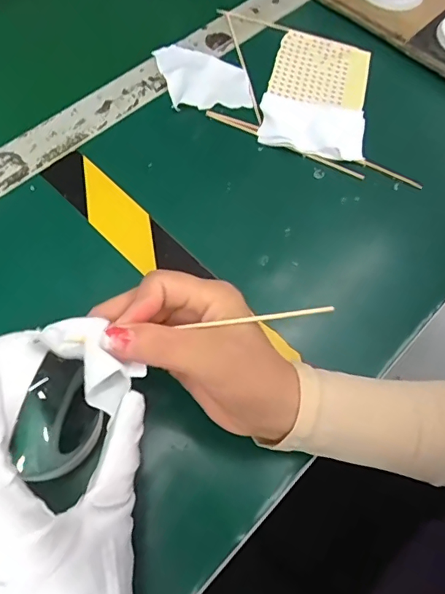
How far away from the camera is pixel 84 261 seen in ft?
1.15

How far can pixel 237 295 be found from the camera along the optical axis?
10.33 inches

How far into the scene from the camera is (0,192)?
0.37 m

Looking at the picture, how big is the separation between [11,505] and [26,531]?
1.2cm

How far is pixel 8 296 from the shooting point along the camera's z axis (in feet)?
1.10

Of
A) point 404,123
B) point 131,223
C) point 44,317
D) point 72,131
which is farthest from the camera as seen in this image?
point 404,123

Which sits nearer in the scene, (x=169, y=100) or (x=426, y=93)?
(x=169, y=100)

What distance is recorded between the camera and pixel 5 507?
0.17 meters

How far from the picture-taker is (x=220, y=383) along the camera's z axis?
23.6 centimetres

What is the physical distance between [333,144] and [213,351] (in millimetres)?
263

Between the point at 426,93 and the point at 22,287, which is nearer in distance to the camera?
the point at 22,287

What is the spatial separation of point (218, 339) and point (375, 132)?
35.7cm

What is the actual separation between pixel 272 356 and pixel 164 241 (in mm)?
151

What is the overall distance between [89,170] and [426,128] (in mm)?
328

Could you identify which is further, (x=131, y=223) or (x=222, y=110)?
(x=222, y=110)

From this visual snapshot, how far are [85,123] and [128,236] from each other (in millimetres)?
123

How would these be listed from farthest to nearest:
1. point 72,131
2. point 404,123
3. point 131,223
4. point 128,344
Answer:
point 404,123
point 72,131
point 131,223
point 128,344

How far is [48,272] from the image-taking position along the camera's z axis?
0.34 meters

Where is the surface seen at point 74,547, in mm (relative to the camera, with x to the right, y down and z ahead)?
(-60, 101, 191)

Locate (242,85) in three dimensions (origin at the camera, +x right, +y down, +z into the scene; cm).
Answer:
(1.8, -19.5, 44.4)

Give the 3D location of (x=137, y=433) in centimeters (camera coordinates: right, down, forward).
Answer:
(-4.0, 6.4, 22.5)

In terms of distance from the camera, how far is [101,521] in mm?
205

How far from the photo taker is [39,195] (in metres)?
0.37
